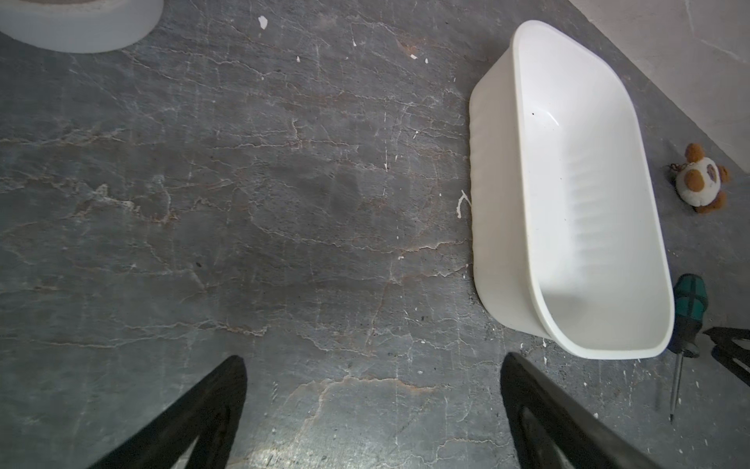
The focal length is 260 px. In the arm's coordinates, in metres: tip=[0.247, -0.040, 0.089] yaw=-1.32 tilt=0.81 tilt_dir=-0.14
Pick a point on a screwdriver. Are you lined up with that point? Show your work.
Screwdriver: pixel (683, 331)
Going straight down, the gripper lands at: (323, 347)
Error right in the image ≈ 0.420 m
Error up in the image ≈ -0.005 m, after correcting for the viewing angle (in raw pixels, the point is above the landing spot)
Image right, in the arm's axes = (cos(yaw), sin(yaw)) = (cos(-1.32), sin(-1.32)) = (0.248, -0.969)
Image up, in the arm's axes = (-sin(yaw), cos(yaw)) = (0.969, 0.248)
Move = error right * image right + error up * image up = 0.420 * (0.248, -0.969) + (-0.005) * (0.969, 0.248) = (0.099, -0.408) m
Goal = tip + move = (0.247, -0.040) + (0.099, -0.408) = (0.346, -0.448) m
Distance to move = sqrt(0.099^2 + (-0.408)^2) = 0.420 m
Lined up (within 0.02 m)? 0.420 >= 0.02, so no
